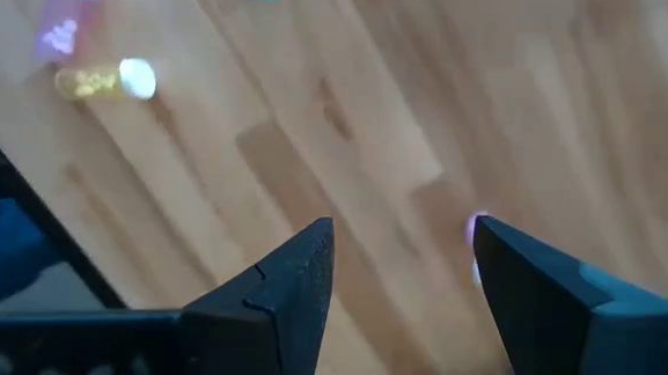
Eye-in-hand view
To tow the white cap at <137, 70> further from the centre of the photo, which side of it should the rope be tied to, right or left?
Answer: left
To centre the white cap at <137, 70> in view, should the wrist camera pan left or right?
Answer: left
